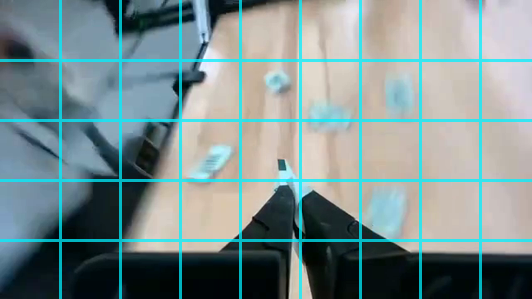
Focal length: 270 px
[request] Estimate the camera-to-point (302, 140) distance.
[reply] ~12.9 inches
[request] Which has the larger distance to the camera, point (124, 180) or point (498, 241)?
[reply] point (124, 180)
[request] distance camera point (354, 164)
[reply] ~11.4 inches
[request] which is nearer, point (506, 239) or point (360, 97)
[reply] point (506, 239)
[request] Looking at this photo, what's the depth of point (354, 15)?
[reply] ~18.2 inches
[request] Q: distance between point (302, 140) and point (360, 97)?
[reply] ~3.9 inches
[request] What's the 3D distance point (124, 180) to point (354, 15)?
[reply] ~17.7 inches
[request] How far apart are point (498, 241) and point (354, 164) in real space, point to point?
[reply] ~5.3 inches
